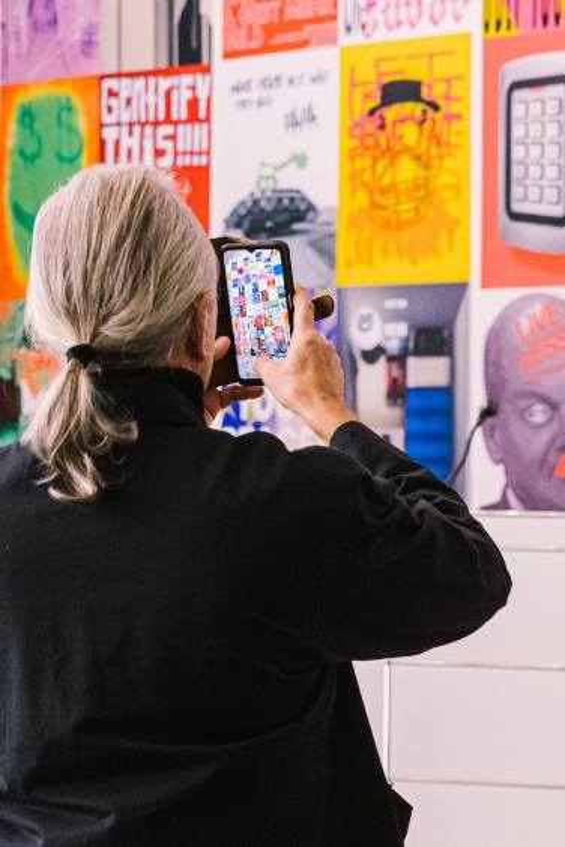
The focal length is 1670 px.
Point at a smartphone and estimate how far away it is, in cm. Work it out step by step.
Location: (254, 305)
Edges: (250, 383), (259, 242)
Apparent span = sqrt((259 - 250)^2 + (383 - 242)^2) = 141 px
Real span ≈ 14.4 cm
Distance from the camera = focal length * real span / apparent span = 1670 * 14.4 / 141 = 170.6 cm
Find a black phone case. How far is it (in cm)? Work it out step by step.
Location: (224, 316)
Edges: (223, 385), (263, 242)
Apparent span = sqrt((263 - 223)^2 + (385 - 242)^2) = 148 px
Real span ≈ 15.1 cm
Distance from the camera = focal length * real span / apparent span = 1670 * 15.1 / 148 = 170.4 cm
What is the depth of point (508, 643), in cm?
230.6
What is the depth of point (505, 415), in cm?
239.4
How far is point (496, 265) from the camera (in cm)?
241.1
